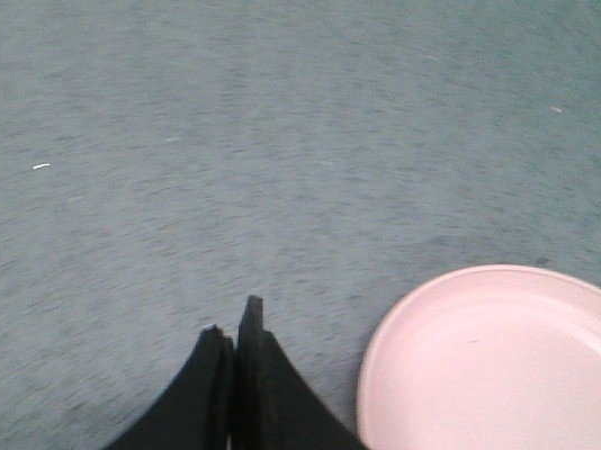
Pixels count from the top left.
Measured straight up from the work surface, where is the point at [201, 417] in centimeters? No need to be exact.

Its height is 23 centimeters.

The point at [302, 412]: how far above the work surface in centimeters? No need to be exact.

It's 22 centimeters up.

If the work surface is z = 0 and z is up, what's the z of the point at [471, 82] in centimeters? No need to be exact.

Its height is 0 centimeters.

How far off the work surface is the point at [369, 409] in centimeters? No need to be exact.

It's 2 centimeters up.

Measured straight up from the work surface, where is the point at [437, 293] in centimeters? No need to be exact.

It's 2 centimeters up.

